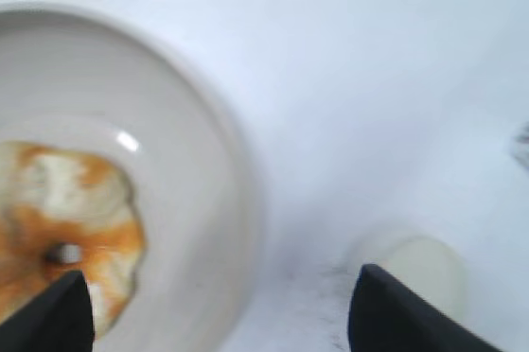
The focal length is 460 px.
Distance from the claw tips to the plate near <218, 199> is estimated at 11.0 centimetres.
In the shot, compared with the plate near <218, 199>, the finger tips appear lower.
